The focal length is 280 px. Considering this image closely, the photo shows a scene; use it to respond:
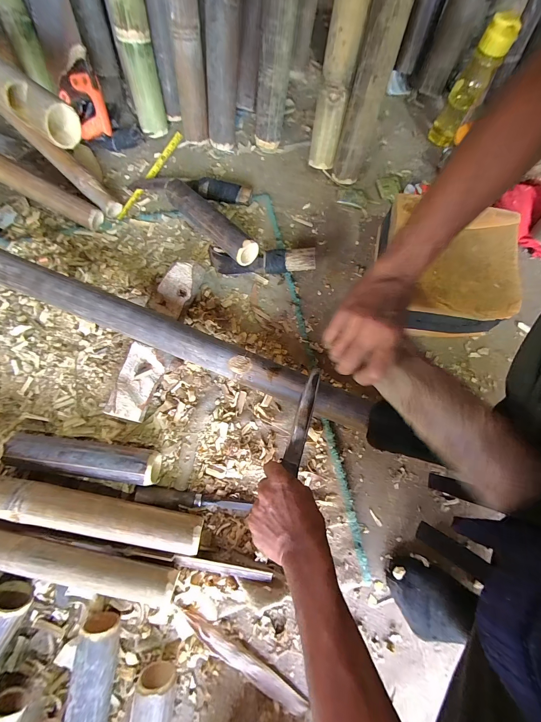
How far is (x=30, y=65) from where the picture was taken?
63.2 centimetres

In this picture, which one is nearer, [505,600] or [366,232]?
[505,600]

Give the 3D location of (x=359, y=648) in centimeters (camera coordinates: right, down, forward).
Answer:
(8.3, 26.6, 25.8)

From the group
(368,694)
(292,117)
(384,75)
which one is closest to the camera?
(368,694)

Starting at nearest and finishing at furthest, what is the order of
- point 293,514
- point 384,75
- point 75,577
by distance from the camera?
1. point 293,514
2. point 75,577
3. point 384,75

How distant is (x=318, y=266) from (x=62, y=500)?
635 mm

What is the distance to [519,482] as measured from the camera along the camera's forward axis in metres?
0.240

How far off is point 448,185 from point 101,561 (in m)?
0.654

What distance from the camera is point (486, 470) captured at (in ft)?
0.837

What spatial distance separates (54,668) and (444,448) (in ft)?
2.147

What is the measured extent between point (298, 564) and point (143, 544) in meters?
0.258

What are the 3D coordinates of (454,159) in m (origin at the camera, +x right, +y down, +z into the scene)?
(0.183, -0.200, 0.277)

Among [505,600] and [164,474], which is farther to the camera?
[164,474]

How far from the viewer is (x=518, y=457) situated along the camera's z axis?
243 millimetres

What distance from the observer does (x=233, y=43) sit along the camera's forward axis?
1.831 feet

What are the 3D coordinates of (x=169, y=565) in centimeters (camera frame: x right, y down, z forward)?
(-15.7, 31.8, 43.2)

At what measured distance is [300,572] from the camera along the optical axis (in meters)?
0.307

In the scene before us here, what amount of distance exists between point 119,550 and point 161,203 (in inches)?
27.90

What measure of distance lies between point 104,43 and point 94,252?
1.550 ft

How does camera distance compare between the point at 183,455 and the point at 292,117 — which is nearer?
the point at 183,455

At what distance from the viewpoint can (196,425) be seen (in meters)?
0.519

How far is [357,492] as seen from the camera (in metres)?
0.506

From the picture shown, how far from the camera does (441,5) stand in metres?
0.669
